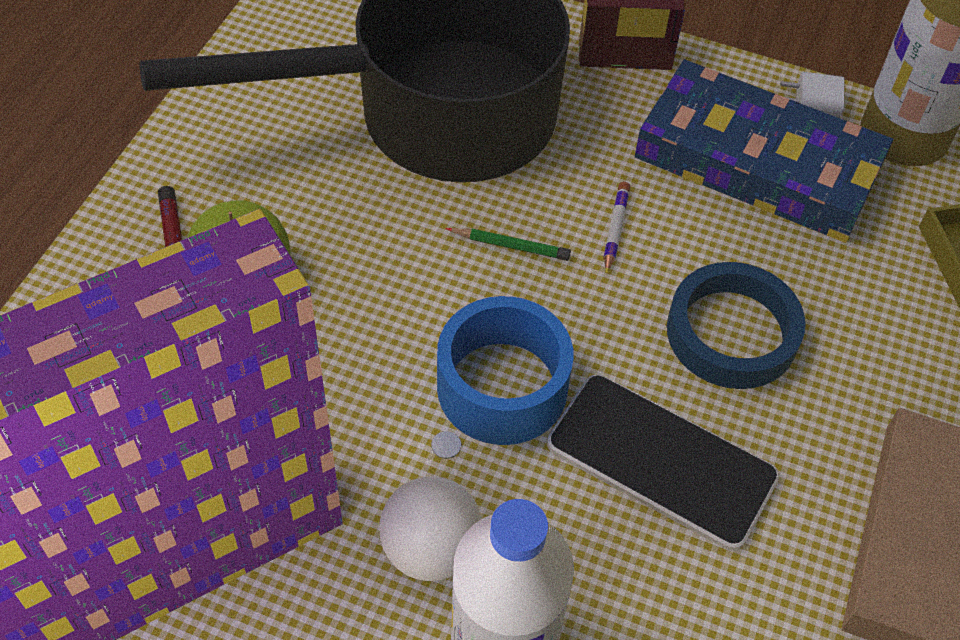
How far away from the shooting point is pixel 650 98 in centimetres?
107.1

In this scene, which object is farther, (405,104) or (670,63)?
(670,63)

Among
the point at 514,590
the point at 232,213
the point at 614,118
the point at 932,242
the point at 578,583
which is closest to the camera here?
the point at 514,590

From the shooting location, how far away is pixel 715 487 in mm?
850

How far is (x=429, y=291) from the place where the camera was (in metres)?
0.95

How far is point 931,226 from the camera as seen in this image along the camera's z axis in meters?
0.98

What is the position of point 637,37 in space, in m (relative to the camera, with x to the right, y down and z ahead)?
(0.135, -0.242, 1.060)

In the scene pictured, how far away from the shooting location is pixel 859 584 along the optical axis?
792mm

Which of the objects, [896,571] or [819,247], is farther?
[819,247]

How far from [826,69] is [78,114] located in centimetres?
144.7

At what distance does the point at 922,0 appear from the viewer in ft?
3.04

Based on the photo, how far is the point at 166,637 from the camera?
0.79m

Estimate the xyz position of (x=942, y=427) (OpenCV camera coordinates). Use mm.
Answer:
(320, 74, 857)

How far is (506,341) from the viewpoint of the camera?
918 mm

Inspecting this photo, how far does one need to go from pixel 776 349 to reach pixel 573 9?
1.335ft

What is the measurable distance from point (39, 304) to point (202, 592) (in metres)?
0.27

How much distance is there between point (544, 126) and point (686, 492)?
330 millimetres

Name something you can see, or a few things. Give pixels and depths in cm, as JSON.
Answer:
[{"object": "phone", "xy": [664, 461], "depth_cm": 86.0}]
